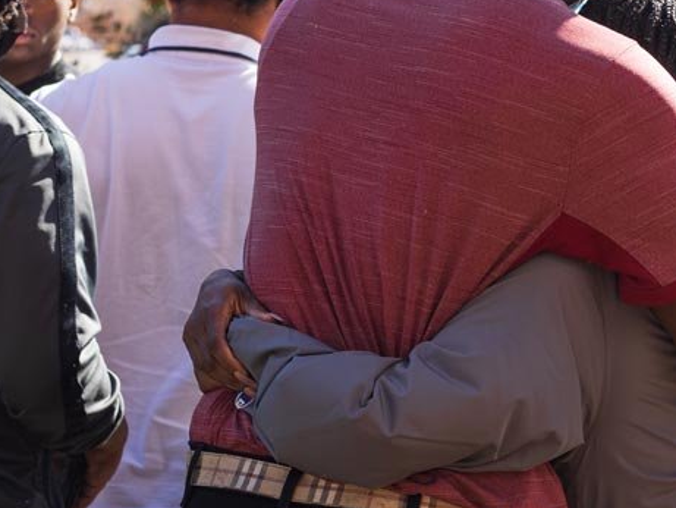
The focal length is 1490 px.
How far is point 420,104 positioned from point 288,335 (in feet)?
1.25

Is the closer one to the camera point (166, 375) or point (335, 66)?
point (335, 66)

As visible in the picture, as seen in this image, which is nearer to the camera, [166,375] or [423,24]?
[423,24]

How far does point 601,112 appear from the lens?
6.59ft

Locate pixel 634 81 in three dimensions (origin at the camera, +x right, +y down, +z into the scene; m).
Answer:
(0.40, -0.23, 2.00)

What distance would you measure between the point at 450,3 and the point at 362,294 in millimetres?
435

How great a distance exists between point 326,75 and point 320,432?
0.53m

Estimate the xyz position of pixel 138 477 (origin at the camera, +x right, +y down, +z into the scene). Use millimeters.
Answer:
(-411, 461, 3114)

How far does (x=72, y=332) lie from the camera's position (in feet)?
7.84

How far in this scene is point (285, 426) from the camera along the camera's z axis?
2075 mm

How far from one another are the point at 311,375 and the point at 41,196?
0.57m

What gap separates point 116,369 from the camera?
3164mm

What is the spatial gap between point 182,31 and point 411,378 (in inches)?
58.6

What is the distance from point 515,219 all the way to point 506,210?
2 centimetres

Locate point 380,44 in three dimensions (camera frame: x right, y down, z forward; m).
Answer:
(0.06, -0.30, 2.14)

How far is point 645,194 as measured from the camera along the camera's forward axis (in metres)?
2.01

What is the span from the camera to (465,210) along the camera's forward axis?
6.81 feet

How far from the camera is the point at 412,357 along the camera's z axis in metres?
2.06

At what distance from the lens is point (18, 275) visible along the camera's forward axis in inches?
91.2

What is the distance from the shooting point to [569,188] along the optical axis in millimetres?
2042
